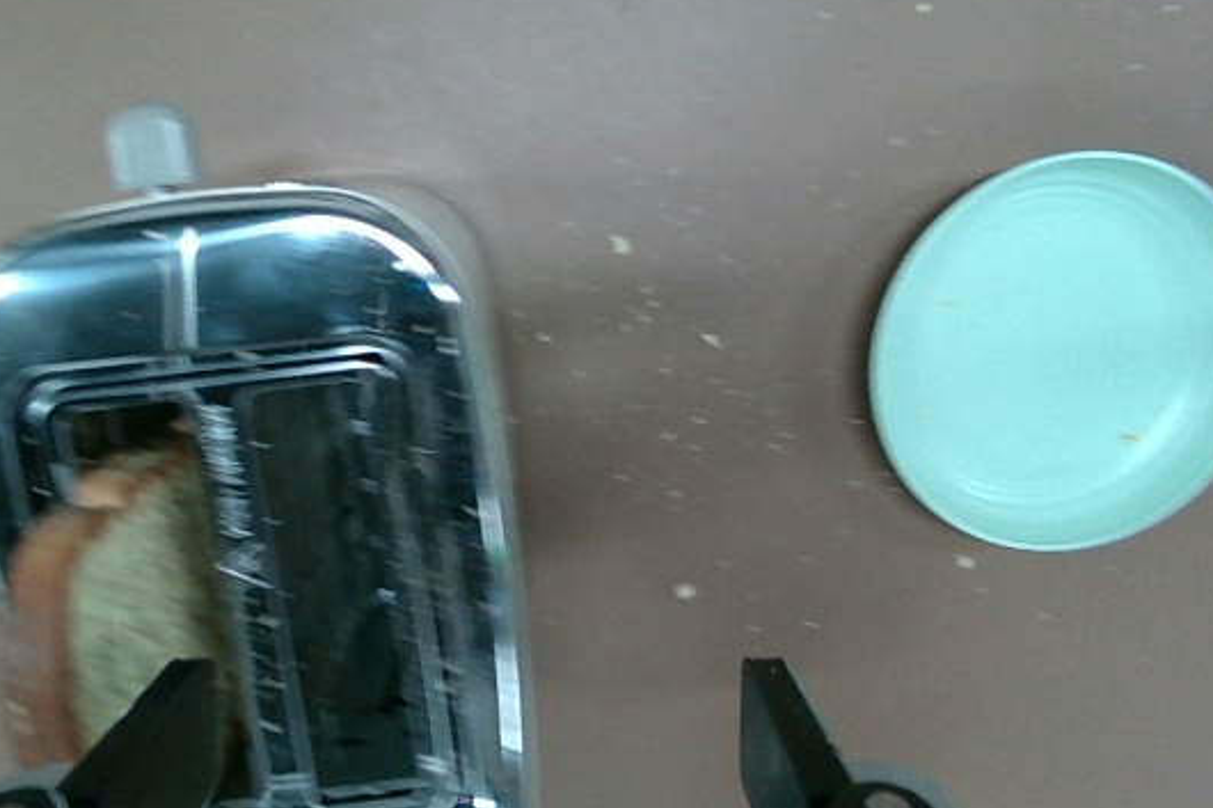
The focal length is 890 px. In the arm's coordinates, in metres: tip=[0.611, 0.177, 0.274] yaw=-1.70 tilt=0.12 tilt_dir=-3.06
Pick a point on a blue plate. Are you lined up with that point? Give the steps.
Blue plate: pixel (1067, 342)
Going straight down, the gripper lands at: (493, 485)
Offset right in the image ≈ 0.283 m
Offset up in the image ≈ -0.003 m
Image right, in the arm's axes = (cos(yaw), sin(yaw)) = (cos(-1.70), sin(-1.70)) = (-0.129, -0.992)
Image up, in the arm's axes = (-sin(yaw), cos(yaw)) = (0.992, -0.129)
Move = offset right · image right + offset up · image up = 0.283 · (-0.129, -0.992) + (-0.003) · (0.992, -0.129) = (-0.039, -0.280) m
Goal = tip + move = (0.611, 0.177) + (-0.039, -0.280) = (0.572, -0.103) m
Length of the move = √((-0.039)² + (-0.280)²) = 0.283 m
Lined up (within 0.02 m)? 0.283 ≥ 0.02, so no
